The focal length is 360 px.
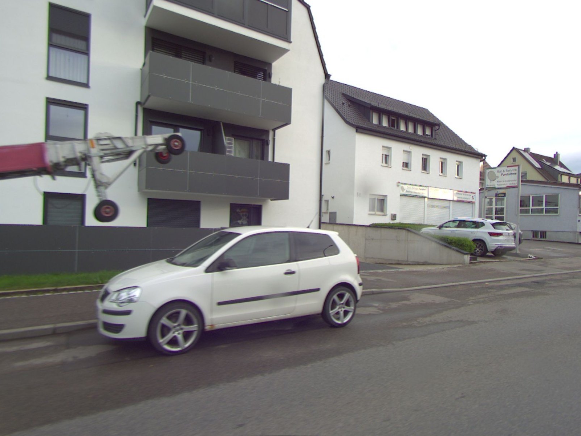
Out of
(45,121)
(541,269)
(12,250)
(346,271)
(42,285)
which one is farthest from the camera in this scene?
(541,269)

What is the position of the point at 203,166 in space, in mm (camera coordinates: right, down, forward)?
(-2903, -1656, 11947)

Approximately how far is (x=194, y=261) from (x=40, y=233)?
17.7 feet

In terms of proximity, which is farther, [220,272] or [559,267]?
[559,267]

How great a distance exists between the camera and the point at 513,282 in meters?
9.65

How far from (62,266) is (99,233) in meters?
1.04

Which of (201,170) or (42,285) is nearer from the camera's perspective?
(42,285)

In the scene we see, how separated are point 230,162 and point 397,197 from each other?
16.6 meters

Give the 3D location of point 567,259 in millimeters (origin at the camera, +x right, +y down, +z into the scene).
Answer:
(11797, 1688, 15370)

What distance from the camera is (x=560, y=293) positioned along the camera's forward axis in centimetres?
817

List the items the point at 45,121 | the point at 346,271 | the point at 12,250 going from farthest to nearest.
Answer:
the point at 45,121 > the point at 12,250 > the point at 346,271

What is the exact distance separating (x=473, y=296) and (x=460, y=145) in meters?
26.2

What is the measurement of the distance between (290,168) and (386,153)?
1220cm

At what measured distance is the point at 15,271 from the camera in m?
7.65

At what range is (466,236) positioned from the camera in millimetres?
14160

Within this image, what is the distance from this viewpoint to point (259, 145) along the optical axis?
49.2 feet

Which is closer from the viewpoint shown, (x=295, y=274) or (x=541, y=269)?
(x=295, y=274)

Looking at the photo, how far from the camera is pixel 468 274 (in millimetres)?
10677

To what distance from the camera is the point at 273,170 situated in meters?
13.4

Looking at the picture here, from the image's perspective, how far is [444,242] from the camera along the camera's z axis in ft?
46.8

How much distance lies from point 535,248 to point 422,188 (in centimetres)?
924

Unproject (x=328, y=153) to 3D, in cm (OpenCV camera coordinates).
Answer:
(273, -447, 2569)

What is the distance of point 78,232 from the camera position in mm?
8234
